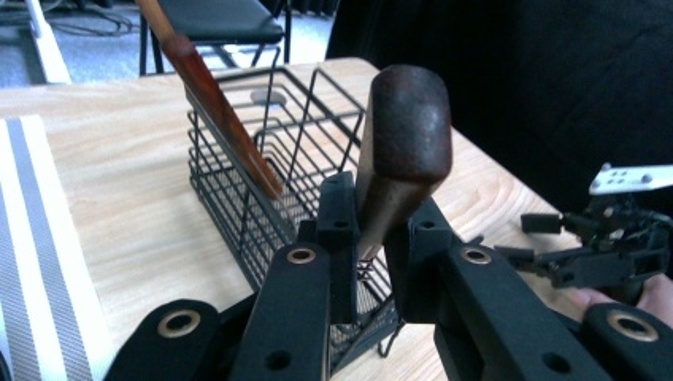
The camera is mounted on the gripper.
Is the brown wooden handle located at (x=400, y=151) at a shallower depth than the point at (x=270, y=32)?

yes

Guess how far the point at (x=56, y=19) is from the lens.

It's roughly 1560 millimeters from the lens.

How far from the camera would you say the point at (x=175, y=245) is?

I'd estimate 283 millimeters.

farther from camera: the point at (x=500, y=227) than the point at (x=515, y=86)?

no

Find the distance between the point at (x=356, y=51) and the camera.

Estimated at 1490 millimeters.

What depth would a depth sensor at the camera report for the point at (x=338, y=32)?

Looks like 1470 millimeters.

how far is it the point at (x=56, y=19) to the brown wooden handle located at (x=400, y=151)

roughly 2124 millimeters

